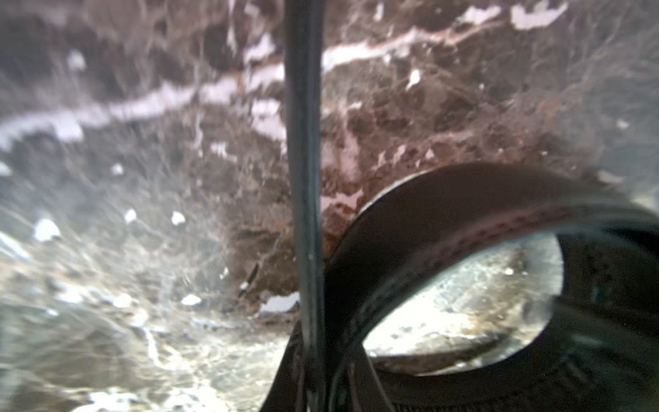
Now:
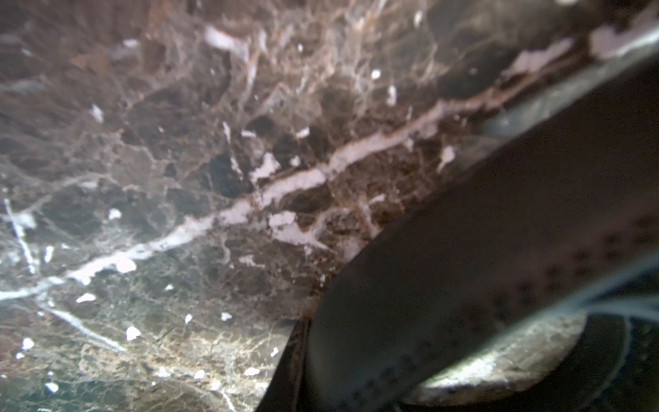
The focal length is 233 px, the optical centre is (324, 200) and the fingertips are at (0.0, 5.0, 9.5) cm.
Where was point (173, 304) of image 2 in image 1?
[116, 194]
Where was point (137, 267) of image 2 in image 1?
[85, 137]
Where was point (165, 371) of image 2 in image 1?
[77, 293]
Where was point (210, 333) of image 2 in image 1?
[153, 240]
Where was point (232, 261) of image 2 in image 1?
[202, 147]
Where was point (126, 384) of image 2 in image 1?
[10, 312]
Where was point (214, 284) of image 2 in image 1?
[175, 173]
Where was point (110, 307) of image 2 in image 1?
[26, 188]
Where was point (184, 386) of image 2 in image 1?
[96, 318]
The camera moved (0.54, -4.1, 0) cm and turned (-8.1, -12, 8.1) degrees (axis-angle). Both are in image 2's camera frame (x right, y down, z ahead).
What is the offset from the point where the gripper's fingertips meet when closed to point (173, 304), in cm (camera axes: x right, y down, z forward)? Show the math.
Match in image 1: (116, 194)
Lens distortion: small
With the camera's turn undone = (116, 194) rotated by (8.1, 12, -8.1) degrees = (189, 186)
Shift in y = 186 − 304 = -118 px
Pixels from centre = 186 − 200 = -14 px
Depth = (focal length × move down − pixels from centre × move ahead) / shift = (233 × (-4.1) − (-14) × 0) / (-118) = (-955.3 − 0) / (-118) = -955.3 / (-118) = 8.1 cm
Right of the camera ≈ -5.2 cm
Down from the camera ≈ 3.4 cm
Offset = (right, down, depth) − fingertips = (-5.2, 3.4, 8.1) − (0.0, 5.0, 9.5) = (-5.2, -1.6, -1.4) cm
Between the fingers? no
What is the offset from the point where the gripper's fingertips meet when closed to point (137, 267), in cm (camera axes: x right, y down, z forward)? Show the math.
Match in image 1: (85, 137)
Lens distortion: small
With the camera's turn undone = (85, 137) rotated by (8.1, 12, -8.1) degrees = (155, 141)
Shift in y = 141 − 267 = -126 px
Pixels from centre = 141 − 200 = -59 px
Depth = (focal length × move down − pixels from centre × move ahead) / shift = (233 × (-4.1) − (-59) × 0) / (-126) = (-955.3 − 0) / (-126) = -955.3 / (-126) = 7.6 cm
Right of the camera ≈ -6.1 cm
Down from the camera ≈ 2.0 cm
Offset = (right, down, depth) − fingertips = (-6.1, 2.0, 7.6) − (0.0, 5.0, 9.5) = (-6.1, -3.0, -1.9) cm
Between the fingers? no
